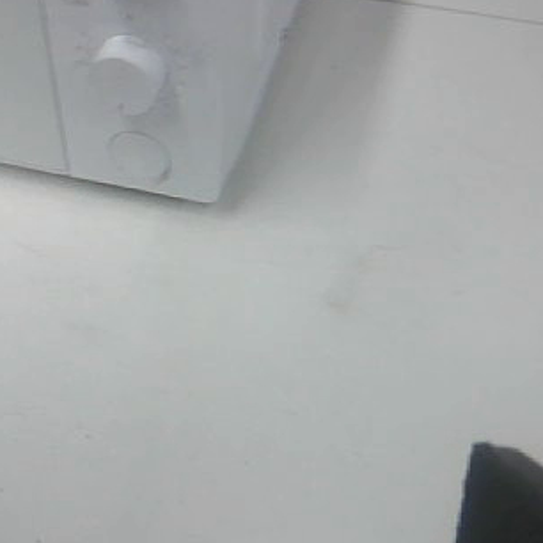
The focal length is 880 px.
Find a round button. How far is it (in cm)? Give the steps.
Location: (128, 71)
Endpoints: (94, 58), (161, 92)
Span in the image = sqrt((161 - 94)^2 + (92 - 58)^2) = 75 px
Real span ≈ 3.5 cm
Distance from the camera = focal length * real span / span in the image = 880 * 3.5 / 75 = 41.1 cm
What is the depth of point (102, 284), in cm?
49.7
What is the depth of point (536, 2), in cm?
64.7
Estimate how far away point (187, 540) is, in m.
0.407
